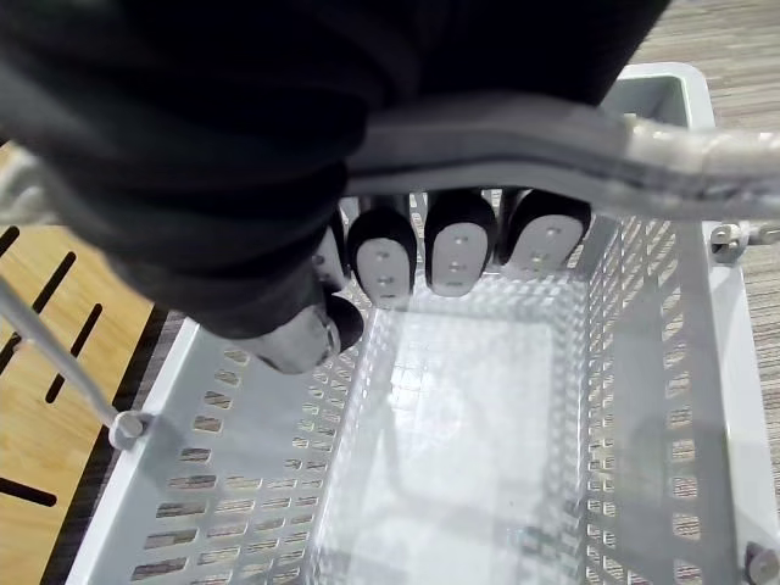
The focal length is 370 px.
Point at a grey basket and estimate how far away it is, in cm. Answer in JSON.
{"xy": [558, 429], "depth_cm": 33.2}
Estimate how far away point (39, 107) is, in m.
0.041
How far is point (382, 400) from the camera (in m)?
0.376
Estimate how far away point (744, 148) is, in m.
0.059
